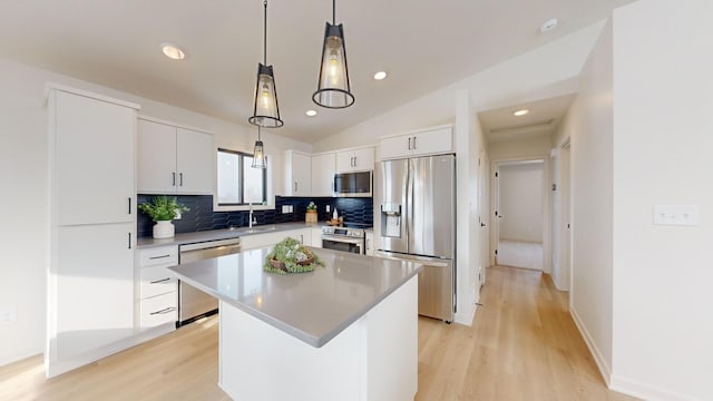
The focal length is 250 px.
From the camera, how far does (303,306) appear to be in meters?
1.03

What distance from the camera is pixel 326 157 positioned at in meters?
4.16

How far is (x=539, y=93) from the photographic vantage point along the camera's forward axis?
108 inches

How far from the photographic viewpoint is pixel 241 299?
1.10 metres

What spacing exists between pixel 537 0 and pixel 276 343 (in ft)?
10.3

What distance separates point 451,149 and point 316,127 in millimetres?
2265

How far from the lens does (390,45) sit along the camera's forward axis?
2363 millimetres

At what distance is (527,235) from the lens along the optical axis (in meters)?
7.85

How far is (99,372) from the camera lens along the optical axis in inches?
77.1

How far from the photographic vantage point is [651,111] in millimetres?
1653

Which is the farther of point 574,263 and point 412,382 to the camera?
point 574,263

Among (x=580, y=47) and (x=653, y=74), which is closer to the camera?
(x=653, y=74)

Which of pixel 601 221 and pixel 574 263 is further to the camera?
pixel 574 263

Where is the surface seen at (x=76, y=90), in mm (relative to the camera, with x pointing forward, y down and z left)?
(1958, -862, 2200)

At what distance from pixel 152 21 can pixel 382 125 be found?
290 cm

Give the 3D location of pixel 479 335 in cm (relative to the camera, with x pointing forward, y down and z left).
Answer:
(248, 135, -122)

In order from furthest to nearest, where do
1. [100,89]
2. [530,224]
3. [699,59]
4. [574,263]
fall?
[530,224], [574,263], [100,89], [699,59]

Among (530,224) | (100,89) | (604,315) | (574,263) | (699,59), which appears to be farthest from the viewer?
(530,224)

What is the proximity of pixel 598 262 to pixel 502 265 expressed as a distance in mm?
3274

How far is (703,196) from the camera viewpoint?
1547mm

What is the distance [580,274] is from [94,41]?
478 centimetres

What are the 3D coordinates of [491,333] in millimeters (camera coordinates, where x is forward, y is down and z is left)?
(2518, 1344, -1367)

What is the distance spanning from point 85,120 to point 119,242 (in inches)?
40.5
